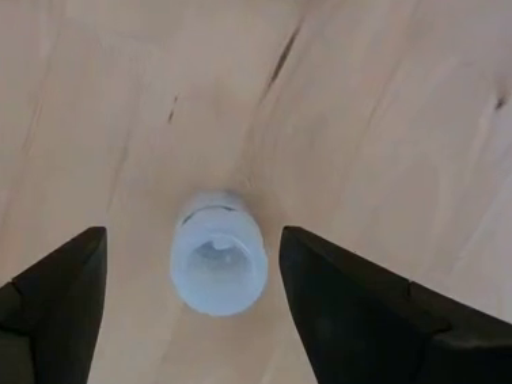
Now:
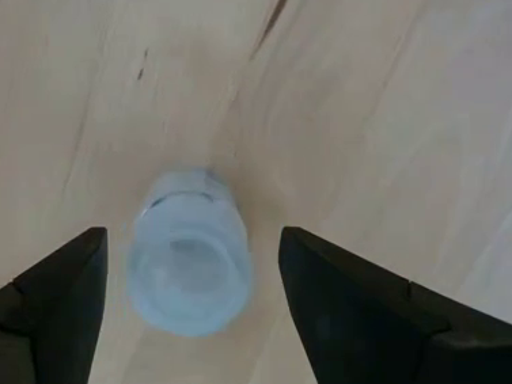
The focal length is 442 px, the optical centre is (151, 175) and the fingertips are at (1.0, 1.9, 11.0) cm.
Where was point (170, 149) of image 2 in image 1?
[196, 173]
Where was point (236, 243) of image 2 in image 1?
[254, 245]
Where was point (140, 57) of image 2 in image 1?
[171, 102]
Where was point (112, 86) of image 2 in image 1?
[148, 124]
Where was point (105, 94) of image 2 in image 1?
[142, 131]
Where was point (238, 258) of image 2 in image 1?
[255, 256]
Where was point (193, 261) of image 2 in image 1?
[220, 256]
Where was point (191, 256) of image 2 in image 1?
[218, 253]
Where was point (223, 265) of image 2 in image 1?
[243, 261]
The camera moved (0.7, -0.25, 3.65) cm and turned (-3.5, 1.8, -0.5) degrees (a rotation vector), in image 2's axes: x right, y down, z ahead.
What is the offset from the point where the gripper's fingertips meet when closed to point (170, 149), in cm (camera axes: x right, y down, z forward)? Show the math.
In image 1: (196, 173)
Lens distortion: small
With the camera's turn undone = (196, 173) rotated by (3.5, -1.8, 0.5) degrees = (182, 146)
Parallax in x = 182 - 170 = 12 px
Pixels from centre = 182 - 151 = 31 px
Depth = (focal length * move right - pixels from centre * move ahead) / parallax = (442 * 0.7 - 31 * 3.65) / 12 = (309.4 - 113.15) / 12 = 196.25 / 12 = 16.4 cm
Right of the camera = (x - centre x) * depth / focal length = (170 - 151) * 16.4 / 442 = 0.7 cm
Down from the camera = (y - centre y) * depth / focal length = (149 - 175) * 16.4 / 442 = -1.0 cm
Offset = (right, down, depth) - fingertips = (0.7, -1.0, 16.4) - (1.0, 1.9, 11.0) = (-0.3, -2.9, 5.4) cm
Is that point where the fingertips would close? no
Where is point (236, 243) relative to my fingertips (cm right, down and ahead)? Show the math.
In image 1: (254, 245)
Lens distortion: small
With the camera's turn undone = (254, 245) rotated by (3.5, -1.8, 0.5) degrees = (238, 218)
Parallax in y = 218 - 243 = -25 px
Pixels from centre = 218 - 175 = 43 px
Depth = (focal length * move down - pixels from centre * move ahead) / parallax = (442 * (-0.25) - 43 * 3.65) / (-25) = (-110.5 - 156.95) / (-25) = -267.45 / (-25) = 10.7 cm
Right of the camera = (x - centre x) * depth / focal length = (236 - 151) * 10.7 / 442 = 2.1 cm
Down from the camera = (y - centre y) * depth / focal length = (243 - 175) * 10.7 / 442 = 1.6 cm
Offset = (right, down, depth) - fingertips = (2.1, 1.6, 10.7) - (1.0, 1.9, 11.0) = (1.1, -0.3, -0.3) cm
Is that point where the fingertips would close? yes
